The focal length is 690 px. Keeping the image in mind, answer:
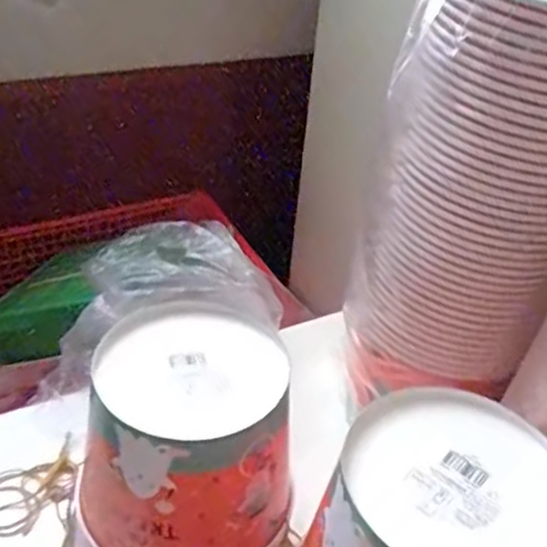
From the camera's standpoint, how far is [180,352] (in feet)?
1.614

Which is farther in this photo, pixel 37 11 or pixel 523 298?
pixel 37 11

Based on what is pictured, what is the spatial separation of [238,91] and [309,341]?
1.607 feet

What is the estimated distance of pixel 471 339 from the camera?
0.551 m

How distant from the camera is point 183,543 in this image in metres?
0.465

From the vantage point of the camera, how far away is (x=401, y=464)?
1.252 feet

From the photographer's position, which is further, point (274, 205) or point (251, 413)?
point (274, 205)

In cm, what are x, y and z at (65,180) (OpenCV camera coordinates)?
(-30.1, -13.5, 101.0)

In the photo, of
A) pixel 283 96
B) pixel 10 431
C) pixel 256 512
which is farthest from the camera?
pixel 283 96

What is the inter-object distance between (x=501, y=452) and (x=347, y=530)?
0.107 meters

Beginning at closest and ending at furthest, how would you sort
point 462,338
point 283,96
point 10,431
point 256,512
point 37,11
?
point 256,512, point 462,338, point 10,431, point 37,11, point 283,96

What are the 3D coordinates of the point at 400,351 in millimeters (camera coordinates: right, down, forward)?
(108, 66, 581)

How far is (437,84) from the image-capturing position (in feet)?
1.573

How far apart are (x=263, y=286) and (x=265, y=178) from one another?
46.5cm

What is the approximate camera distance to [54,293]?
918mm

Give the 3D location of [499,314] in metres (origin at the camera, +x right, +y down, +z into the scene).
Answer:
(0.179, 0.033, 0.536)

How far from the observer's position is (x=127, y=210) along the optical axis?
1.148m

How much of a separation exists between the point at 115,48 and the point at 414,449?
0.916 m

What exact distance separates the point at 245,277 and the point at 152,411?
12.96 inches

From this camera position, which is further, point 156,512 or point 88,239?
point 88,239

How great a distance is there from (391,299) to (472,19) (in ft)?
0.755

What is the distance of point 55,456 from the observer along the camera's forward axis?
62.1 cm

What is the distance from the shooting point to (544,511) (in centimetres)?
36.3
